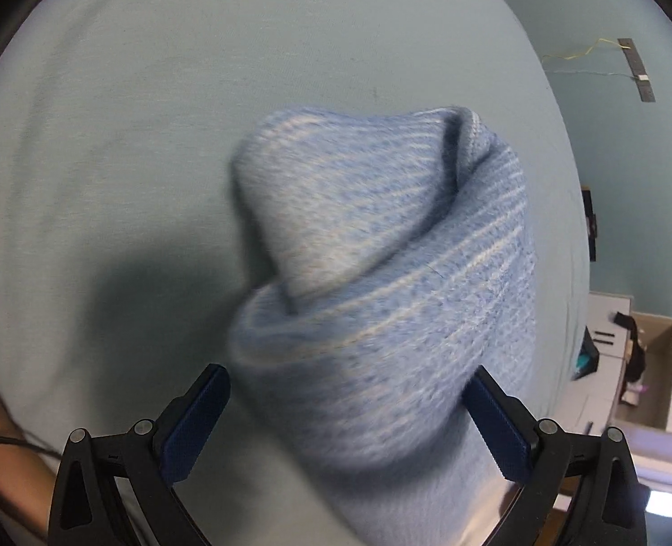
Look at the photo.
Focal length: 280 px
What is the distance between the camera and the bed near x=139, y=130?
8.1 cm
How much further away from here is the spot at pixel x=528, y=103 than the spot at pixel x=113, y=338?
21.4 cm
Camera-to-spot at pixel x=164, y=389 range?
9.6 cm
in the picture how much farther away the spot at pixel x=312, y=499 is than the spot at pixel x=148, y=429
8.0 cm
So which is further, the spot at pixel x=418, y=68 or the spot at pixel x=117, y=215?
the spot at pixel x=418, y=68
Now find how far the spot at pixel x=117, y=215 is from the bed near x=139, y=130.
3.5 cm
